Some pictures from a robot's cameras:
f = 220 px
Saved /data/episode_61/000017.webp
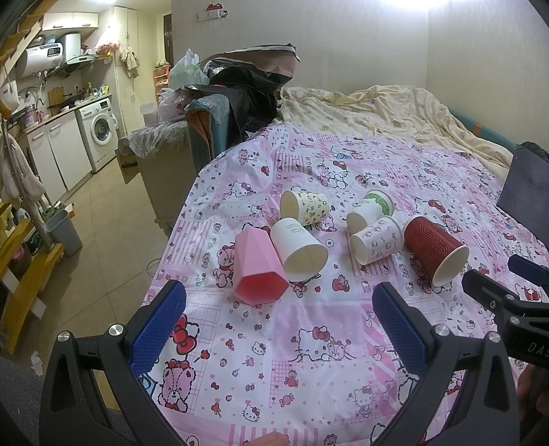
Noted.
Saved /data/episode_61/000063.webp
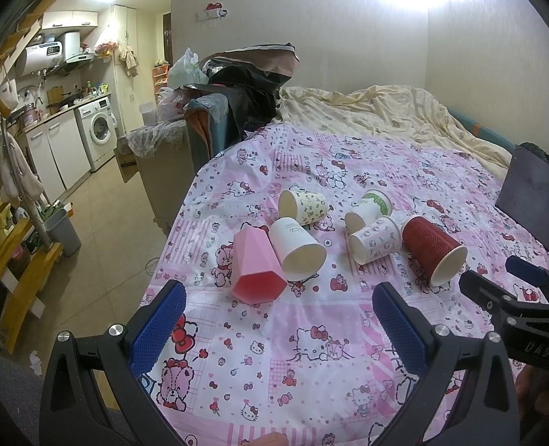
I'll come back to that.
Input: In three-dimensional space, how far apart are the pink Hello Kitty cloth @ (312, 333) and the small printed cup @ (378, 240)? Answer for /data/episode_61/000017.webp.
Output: 0.169 meters
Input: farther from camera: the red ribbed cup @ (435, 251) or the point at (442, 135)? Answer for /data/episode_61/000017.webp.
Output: the point at (442, 135)
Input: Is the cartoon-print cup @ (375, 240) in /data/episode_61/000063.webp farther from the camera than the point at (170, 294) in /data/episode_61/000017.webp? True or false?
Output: true
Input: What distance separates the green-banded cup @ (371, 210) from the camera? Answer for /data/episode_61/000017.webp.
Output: 0.371 meters
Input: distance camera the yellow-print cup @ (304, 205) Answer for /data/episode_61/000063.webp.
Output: 0.367 meters
